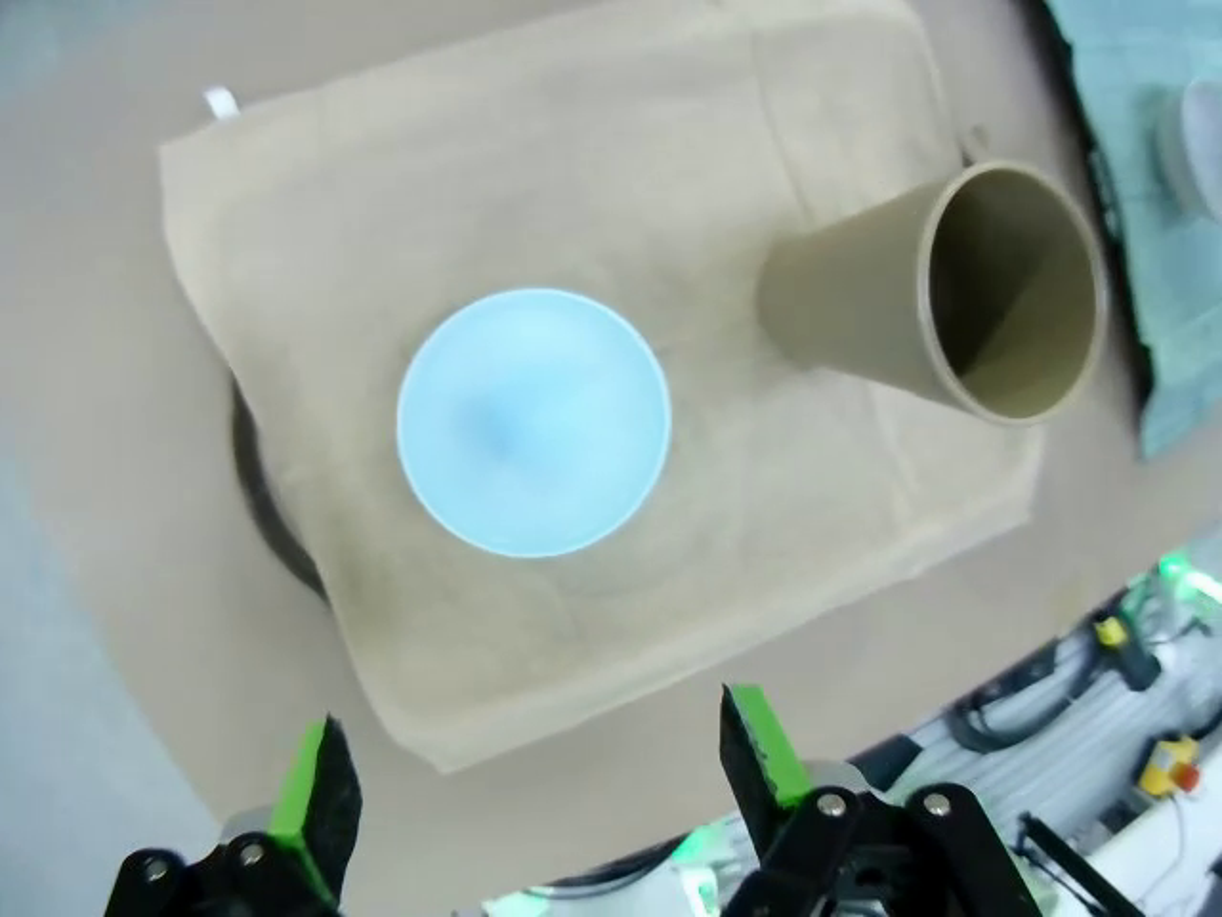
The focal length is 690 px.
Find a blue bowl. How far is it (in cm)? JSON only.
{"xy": [533, 423], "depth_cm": 30.9}
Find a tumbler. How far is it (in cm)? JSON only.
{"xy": [955, 295], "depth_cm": 26.7}
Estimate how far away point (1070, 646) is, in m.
0.613
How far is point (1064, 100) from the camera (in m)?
0.342
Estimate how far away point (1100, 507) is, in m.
0.412
